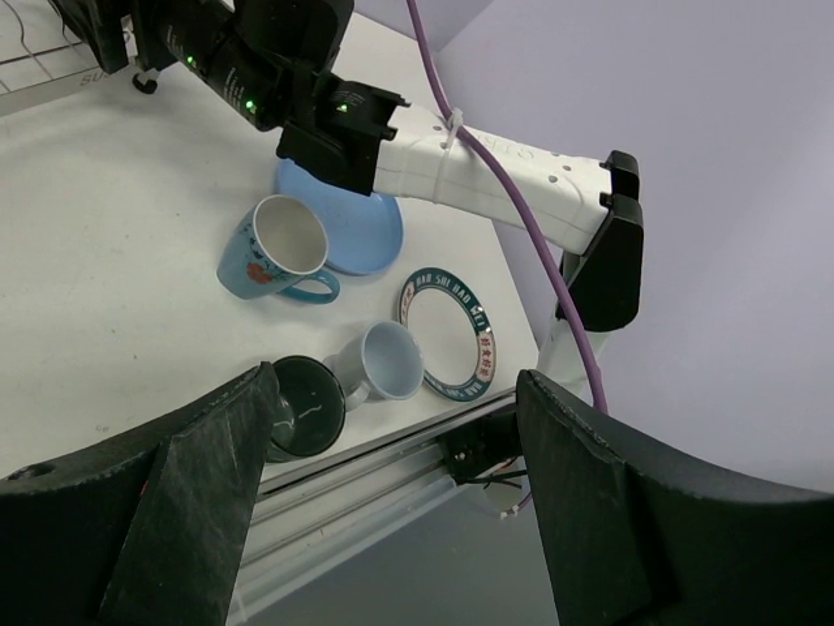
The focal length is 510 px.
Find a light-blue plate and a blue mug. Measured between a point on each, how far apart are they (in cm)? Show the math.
Light-blue plate: at (362, 224), depth ≈ 70.3 cm
Blue mug: at (293, 231), depth ≈ 51.3 cm
Gap in the image plane ≈ 6.4 cm
Depth gap = 70.3 - 51.3 = 19.0 cm
Distance = sqrt(gap in the image plane^2 + depth gap^2) = sqrt(6.4^2 + 19.0^2) = 20.0 cm
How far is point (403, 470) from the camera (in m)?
0.613
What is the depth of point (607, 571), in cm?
8.0
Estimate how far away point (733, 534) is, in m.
0.049
